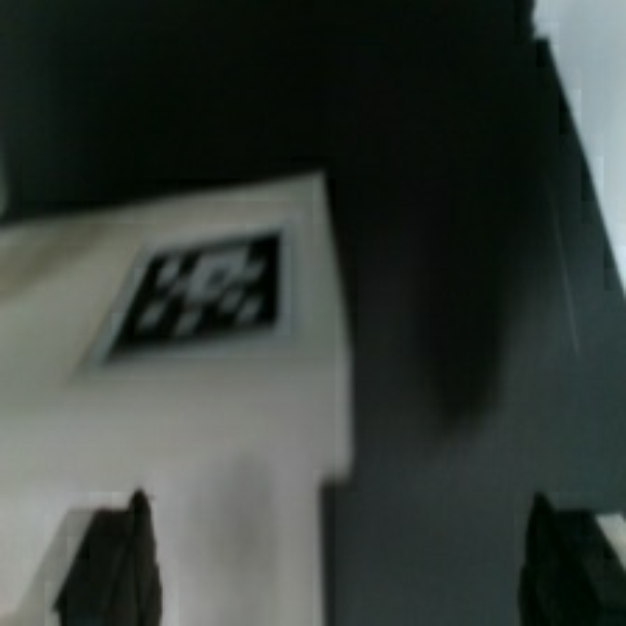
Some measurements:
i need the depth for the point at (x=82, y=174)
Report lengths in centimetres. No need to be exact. The camera is 9 centimetres from the point at (x=82, y=174).
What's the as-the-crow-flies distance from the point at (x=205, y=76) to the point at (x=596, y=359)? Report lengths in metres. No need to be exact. I'd say 0.09 metres.
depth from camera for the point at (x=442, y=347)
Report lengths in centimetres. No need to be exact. Looks like 10 centimetres.
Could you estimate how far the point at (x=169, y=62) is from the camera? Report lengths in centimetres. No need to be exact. It's 8 centimetres away.
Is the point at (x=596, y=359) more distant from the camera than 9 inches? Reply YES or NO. NO.
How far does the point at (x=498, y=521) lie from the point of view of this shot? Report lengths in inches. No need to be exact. Roughly 4 inches.
